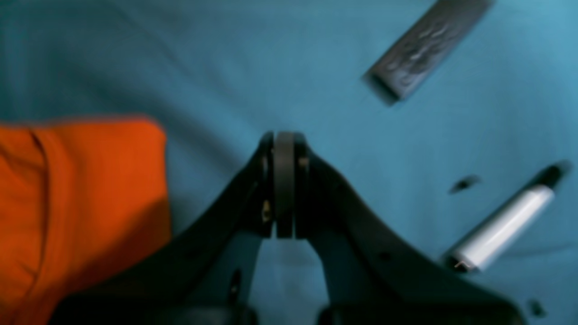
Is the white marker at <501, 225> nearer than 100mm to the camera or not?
no

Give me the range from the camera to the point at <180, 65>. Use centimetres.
about 20.3cm

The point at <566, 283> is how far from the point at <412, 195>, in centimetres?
about 16.6cm

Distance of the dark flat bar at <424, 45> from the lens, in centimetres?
about 22.1cm

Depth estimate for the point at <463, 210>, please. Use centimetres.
about 21.6cm

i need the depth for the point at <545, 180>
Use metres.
about 0.226m

